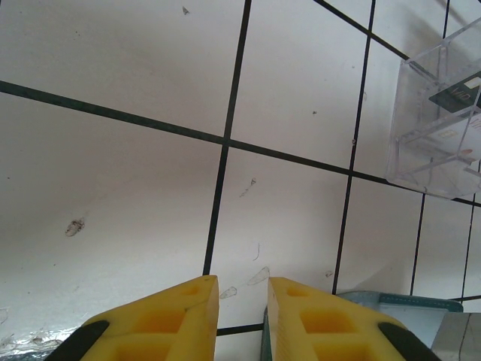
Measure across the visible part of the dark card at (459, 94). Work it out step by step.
Physical size ≈ 1.8 cm
Edge pixels: (454, 84), (466, 107)
Apparent size = √((466 − 454)² + (107 − 84)²) = 26 px
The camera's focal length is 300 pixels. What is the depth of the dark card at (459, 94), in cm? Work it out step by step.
Depth = focal length × physical size ÷ apparent size = 300 × 1.8 ÷ 26 = 20.8 cm
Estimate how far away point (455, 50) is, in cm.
21.0
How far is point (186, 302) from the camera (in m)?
0.07
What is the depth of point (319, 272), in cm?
19.5
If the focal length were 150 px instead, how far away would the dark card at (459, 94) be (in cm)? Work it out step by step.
Depth = focal length × physical size ÷ apparent size = 150 × 1.8 ÷ 26 = 10.4 cm
